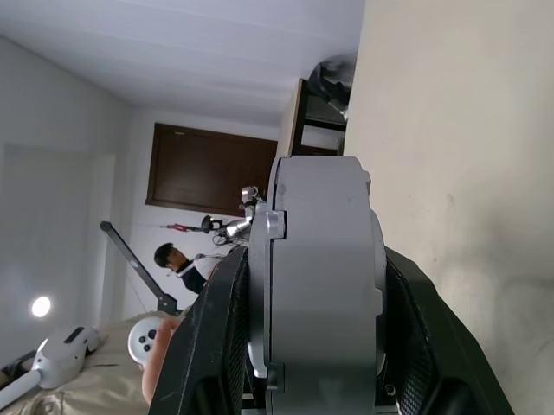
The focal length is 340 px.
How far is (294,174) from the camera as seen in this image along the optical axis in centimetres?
9.0

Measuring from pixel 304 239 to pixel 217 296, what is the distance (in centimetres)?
2.2

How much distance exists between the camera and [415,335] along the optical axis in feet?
0.215

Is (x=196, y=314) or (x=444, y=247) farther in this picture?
(x=444, y=247)

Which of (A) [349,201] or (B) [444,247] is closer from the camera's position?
(A) [349,201]

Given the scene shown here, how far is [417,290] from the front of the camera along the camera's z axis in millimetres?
71

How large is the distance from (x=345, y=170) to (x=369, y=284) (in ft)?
0.104

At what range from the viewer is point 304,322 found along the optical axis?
0.233ft

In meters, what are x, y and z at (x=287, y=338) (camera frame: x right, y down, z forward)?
(0.003, 0.027, 0.071)

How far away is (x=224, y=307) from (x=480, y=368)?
0.048 meters

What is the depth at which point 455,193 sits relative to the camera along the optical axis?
25.1 centimetres

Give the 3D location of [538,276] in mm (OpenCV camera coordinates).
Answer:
(138, 35, 176)

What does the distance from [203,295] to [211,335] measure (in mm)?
11

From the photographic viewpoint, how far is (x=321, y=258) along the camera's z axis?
73mm

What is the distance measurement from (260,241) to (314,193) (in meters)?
0.018

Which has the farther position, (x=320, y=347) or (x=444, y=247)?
(x=444, y=247)

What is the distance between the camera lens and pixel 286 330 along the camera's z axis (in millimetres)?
71

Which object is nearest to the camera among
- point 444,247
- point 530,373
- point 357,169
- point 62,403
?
point 357,169

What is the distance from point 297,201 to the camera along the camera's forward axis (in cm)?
8.2

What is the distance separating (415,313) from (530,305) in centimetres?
15.9

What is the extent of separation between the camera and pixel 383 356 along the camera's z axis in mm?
75

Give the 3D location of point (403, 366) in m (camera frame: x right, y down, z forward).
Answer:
(0.026, 0.032, 0.069)

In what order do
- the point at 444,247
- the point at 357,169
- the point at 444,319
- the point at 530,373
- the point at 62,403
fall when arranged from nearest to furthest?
the point at 444,319 < the point at 357,169 < the point at 530,373 < the point at 444,247 < the point at 62,403
